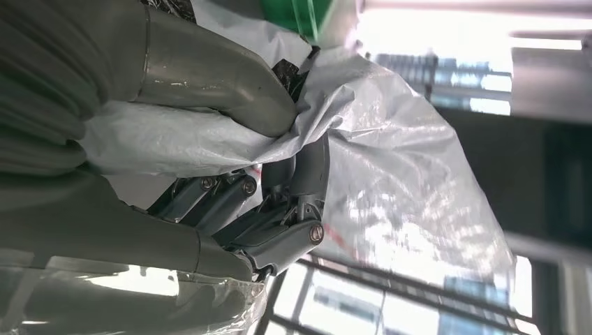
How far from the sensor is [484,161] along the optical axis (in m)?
0.302

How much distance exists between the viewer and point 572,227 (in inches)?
10.27

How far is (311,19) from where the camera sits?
48.6cm

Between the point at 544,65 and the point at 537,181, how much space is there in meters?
2.861

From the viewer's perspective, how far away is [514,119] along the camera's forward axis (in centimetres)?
31.5

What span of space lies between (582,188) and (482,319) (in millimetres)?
2798

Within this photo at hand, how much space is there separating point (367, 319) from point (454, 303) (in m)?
0.748

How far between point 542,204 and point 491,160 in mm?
57

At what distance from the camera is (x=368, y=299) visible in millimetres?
2719

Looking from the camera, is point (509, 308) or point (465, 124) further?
point (509, 308)

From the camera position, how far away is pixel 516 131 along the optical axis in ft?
1.014

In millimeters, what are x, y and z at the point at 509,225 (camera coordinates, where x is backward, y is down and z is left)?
(-272, 50, -196)

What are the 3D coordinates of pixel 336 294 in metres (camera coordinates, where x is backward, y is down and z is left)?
(-2.800, 1.148, -0.384)

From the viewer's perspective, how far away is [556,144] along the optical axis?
0.294m

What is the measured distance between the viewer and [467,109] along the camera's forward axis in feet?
1.096

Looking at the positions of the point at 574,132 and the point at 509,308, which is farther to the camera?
the point at 509,308

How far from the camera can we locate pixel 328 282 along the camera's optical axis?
286.7 cm

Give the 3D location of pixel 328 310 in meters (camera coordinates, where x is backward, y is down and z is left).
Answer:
(-2.746, 1.274, -0.307)

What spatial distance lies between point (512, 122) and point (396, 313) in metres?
2.721

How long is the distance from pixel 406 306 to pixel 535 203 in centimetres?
272.8

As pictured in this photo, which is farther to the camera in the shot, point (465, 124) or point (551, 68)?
point (551, 68)
